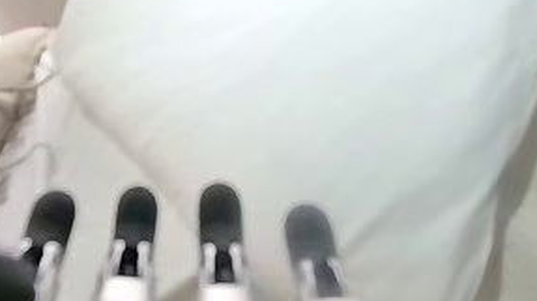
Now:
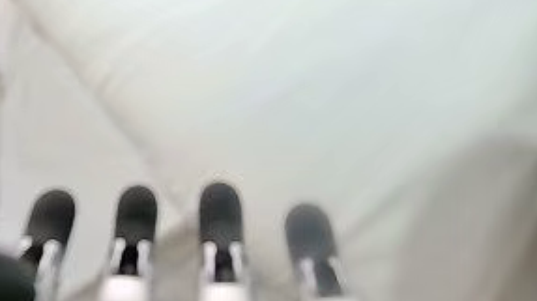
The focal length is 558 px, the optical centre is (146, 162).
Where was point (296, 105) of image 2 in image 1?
[298, 156]
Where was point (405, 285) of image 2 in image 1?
[389, 298]
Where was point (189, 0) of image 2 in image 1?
[214, 80]
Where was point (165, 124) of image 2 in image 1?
[194, 176]
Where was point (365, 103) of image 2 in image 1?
[352, 152]
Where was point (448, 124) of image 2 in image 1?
[416, 166]
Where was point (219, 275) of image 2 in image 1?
on the gripper
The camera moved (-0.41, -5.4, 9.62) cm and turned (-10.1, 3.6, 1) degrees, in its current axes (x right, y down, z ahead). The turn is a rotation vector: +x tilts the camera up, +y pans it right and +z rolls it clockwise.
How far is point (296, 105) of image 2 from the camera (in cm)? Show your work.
Same point in image 1: (298, 156)
Lens distortion: small
Corrected for the turn = (298, 156) rotated by (10.1, -3.6, -1) degrees = (262, 55)
Disparity in y = 55 − 105 = -50 px
Pixels from centre = 55 − 162 = -107 px
Depth = (focal length × move down − pixels from centre × move ahead) / disparity = (558 × (-5.4) − (-107) × 9.62) / (-50) = (-3013.2 − (-1029.34)) / (-50) = -1983.86 / (-50) = 39.7 cm
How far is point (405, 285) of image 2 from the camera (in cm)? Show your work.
Same point in image 1: (389, 298)
Lens distortion: small
Corrected for the turn = (389, 298) rotated by (10.1, -3.6, -1) degrees = (344, 191)
Disparity in y = 191 − 285 = -94 px
Pixels from centre = 191 − 162 = 29 px
Depth = (focal length × move down − pixels from centre × move ahead) / disparity = (558 × (-5.4) − 29 × 9.62) / (-94) = (-3013.2 − 278.98) / (-94) = -3292.18 / (-94) = 35.0 cm
